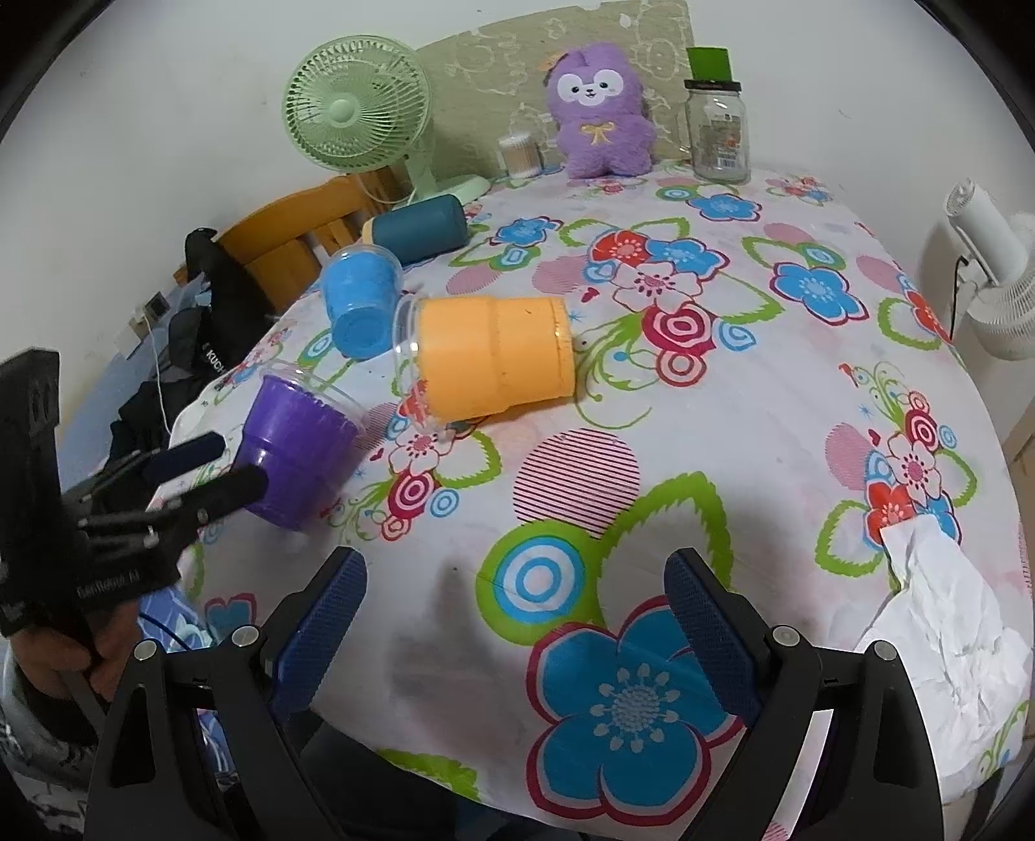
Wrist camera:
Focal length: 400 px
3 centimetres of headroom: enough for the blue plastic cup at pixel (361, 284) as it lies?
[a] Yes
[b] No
b
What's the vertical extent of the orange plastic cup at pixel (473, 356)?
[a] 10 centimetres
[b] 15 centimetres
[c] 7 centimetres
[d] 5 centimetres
c
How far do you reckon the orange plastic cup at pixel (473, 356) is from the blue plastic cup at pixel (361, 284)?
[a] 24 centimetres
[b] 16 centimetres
b
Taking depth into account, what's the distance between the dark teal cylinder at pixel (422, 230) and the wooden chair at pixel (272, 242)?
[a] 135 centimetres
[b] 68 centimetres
b
